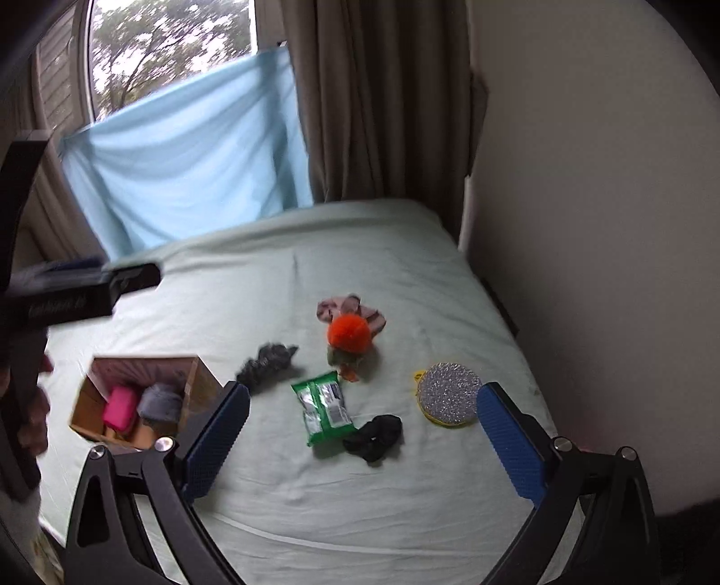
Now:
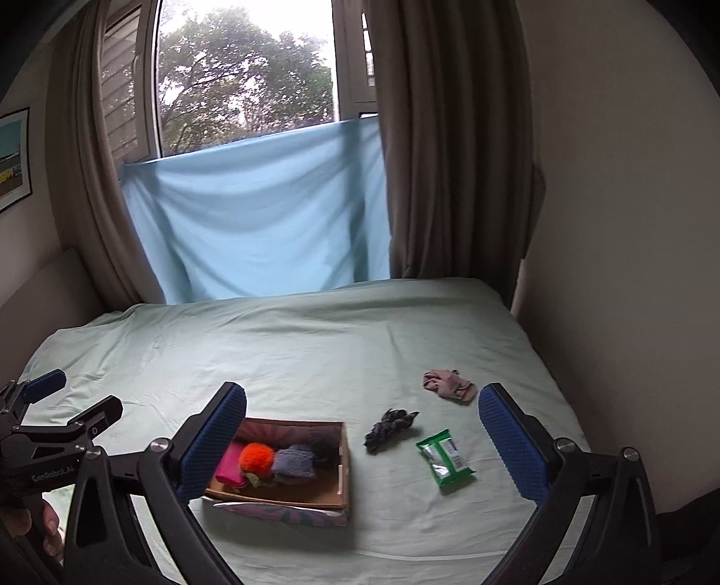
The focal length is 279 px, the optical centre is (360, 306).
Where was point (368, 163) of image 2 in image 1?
[287, 89]
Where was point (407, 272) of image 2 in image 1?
[328, 195]
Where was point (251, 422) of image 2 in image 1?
[127, 362]
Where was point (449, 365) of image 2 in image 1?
[353, 291]
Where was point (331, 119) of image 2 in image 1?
[248, 53]
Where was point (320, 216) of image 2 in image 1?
[240, 150]
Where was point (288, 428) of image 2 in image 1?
[153, 366]
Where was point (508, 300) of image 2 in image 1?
[453, 222]
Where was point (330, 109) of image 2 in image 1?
[248, 44]
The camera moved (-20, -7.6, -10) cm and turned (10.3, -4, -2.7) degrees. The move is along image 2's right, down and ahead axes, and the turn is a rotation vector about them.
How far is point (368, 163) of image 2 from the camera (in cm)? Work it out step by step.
Same point in image 1: (287, 89)
Lens distortion: too large to triangulate
Estimated depth ≈ 97.2 cm
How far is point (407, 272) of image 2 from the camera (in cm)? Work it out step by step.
Same point in image 1: (328, 195)
Lens distortion: too large to triangulate
Estimated depth ≈ 99.1 cm
